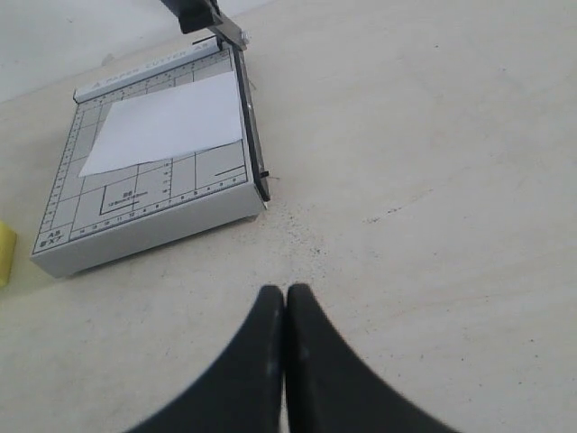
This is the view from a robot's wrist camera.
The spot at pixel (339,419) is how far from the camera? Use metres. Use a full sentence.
From the viewpoint of this photo, the spot at pixel (339,419) is 0.062 m away.

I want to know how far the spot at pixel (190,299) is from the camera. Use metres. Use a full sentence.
The distance from the camera to the spot at pixel (190,299) comes out to 0.307 m.

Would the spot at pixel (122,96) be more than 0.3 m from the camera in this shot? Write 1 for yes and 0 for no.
1

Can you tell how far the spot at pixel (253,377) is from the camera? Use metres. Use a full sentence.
The spot at pixel (253,377) sits 0.074 m from the camera.

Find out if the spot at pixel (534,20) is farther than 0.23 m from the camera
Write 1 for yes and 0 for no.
1

